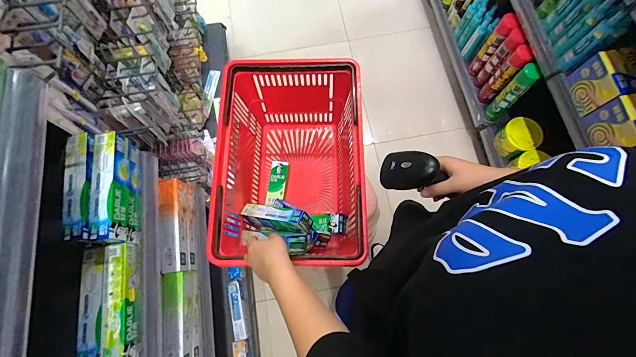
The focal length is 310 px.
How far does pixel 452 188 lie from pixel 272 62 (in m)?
0.50

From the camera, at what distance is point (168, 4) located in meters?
1.06

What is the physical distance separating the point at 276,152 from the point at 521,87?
88.3cm

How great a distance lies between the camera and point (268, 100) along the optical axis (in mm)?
841

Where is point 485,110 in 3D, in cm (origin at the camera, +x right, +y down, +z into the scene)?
(70.1, -28.7, 130.2)

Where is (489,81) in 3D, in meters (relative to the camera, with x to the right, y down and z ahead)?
(0.690, -0.388, 1.245)

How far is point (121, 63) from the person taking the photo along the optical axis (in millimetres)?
807

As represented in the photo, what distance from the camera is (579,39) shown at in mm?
884

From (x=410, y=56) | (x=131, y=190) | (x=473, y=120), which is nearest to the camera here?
(x=131, y=190)

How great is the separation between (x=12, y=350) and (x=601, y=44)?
4.317 ft

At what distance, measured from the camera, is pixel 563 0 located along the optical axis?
915mm

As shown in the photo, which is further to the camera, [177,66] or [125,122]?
[177,66]

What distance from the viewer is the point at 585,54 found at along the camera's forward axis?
0.87 m

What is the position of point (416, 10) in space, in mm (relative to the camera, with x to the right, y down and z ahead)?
(559, -956, 1760)

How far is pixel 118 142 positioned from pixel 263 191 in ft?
1.25

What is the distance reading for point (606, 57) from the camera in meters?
0.82

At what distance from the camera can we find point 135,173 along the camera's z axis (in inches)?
24.79

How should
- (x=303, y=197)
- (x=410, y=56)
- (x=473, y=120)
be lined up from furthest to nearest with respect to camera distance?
(x=410, y=56), (x=473, y=120), (x=303, y=197)

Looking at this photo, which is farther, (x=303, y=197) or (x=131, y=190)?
(x=303, y=197)

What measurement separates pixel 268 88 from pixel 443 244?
0.66m

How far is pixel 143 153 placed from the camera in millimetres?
669

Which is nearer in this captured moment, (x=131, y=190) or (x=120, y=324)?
(x=120, y=324)

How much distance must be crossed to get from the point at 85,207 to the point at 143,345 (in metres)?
0.27
